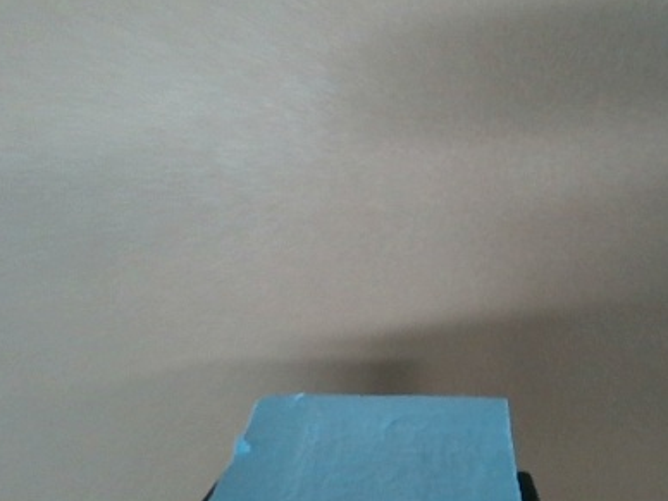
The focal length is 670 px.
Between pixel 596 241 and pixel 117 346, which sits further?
pixel 117 346

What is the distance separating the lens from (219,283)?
20.1 cm

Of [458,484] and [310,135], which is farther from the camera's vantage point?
[310,135]

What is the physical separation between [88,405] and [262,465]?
0.10m

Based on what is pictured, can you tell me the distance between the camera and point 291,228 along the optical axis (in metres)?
0.19

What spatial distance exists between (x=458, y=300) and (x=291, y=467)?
77mm

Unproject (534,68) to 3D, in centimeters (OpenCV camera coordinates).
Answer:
(5.3, -4.8, 17.1)

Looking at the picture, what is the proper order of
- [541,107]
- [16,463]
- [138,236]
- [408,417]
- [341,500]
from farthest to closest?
1. [16,463]
2. [138,236]
3. [541,107]
4. [408,417]
5. [341,500]

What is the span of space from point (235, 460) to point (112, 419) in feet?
0.32

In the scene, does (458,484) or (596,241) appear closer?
(458,484)

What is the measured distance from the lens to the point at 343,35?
0.587ft

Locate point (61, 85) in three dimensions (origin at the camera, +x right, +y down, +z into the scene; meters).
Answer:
(-0.075, -0.045, 0.196)

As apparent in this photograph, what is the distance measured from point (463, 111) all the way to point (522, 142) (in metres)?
0.02

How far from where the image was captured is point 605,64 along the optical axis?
168 millimetres

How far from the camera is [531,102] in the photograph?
0.569 feet

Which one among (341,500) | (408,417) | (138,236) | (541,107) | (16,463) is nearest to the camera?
(341,500)

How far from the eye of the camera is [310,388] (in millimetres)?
204

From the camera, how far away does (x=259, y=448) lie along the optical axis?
0.14 m

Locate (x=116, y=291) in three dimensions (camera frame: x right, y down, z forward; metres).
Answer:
(-0.064, 0.013, 0.208)

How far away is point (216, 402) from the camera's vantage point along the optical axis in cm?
21.1

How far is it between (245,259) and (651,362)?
0.12 metres

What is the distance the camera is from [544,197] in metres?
0.18

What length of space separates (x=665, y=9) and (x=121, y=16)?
0.468 ft
